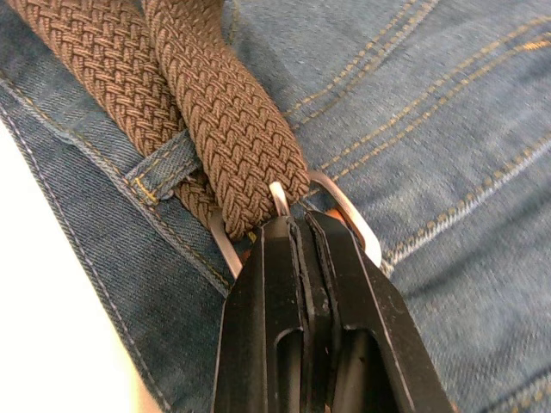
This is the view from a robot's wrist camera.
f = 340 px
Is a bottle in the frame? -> no
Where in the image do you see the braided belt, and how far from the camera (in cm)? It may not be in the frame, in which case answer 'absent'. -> x=219, y=112, 10.1 cm
